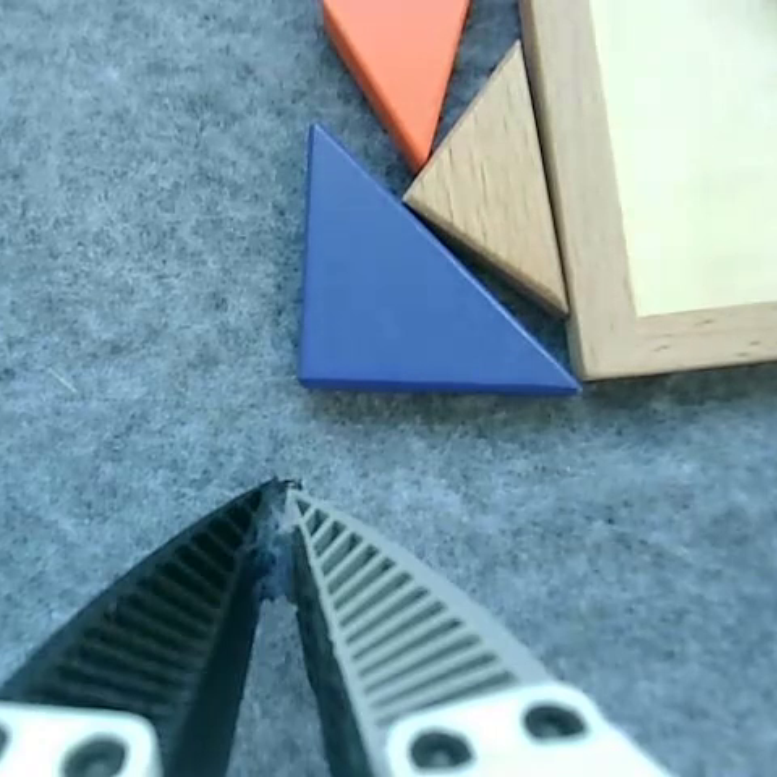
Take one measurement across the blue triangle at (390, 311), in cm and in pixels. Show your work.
True size ≈ 3.1 cm
Endpoints: (315, 386), (450, 252)
Size in pixels = sqrt((450 - 315)^2 + (386 - 252)^2) = 190 px
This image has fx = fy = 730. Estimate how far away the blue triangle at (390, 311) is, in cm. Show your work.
Distance = focal length * true size / size in pixels = 730 * 3.1 / 190 = 11.9 cm
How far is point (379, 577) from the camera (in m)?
0.097
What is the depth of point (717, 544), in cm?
12.4
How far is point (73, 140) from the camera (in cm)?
13.6
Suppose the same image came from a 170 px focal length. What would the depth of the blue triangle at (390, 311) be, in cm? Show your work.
Distance = focal length * true size / size in pixels = 170 * 3.1 / 190 = 2.8 cm
